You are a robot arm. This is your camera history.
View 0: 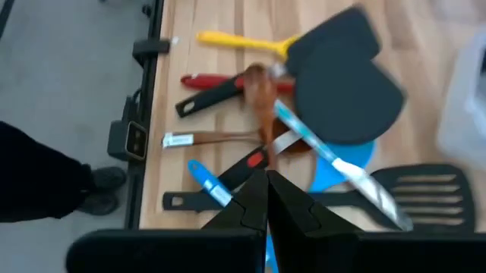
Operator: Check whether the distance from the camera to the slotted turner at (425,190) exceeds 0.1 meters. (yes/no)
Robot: Yes.
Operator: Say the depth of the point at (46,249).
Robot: ~1.17 meters.
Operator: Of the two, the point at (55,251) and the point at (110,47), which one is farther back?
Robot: The point at (110,47).
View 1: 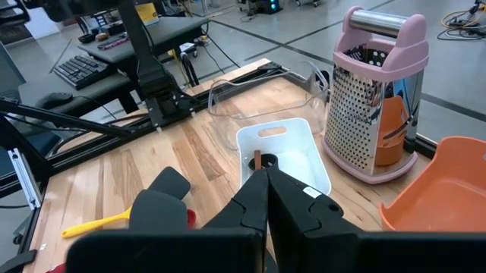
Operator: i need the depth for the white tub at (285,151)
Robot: ~0.52 meters.
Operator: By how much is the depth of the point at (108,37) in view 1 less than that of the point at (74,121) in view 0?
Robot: 0.18 meters.
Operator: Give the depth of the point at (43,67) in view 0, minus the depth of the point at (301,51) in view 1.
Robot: -1.65 meters.
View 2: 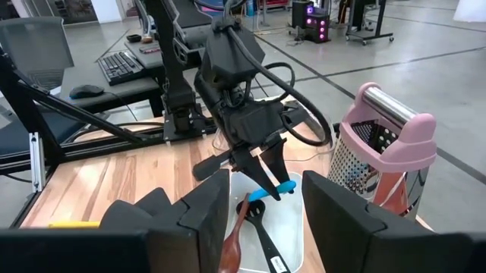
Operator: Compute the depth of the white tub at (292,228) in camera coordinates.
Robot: ~0.45 meters.
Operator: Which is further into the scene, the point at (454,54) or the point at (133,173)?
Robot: The point at (454,54).
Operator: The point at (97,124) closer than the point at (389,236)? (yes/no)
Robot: No.
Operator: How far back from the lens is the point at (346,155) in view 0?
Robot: ~0.31 meters.
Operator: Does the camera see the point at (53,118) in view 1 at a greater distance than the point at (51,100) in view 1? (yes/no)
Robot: No.
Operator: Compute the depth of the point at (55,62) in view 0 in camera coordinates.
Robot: ~1.54 meters.
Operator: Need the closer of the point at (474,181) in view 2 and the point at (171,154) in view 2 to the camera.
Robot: The point at (171,154) in view 2.
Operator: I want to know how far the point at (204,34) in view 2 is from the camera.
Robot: ~0.36 meters.
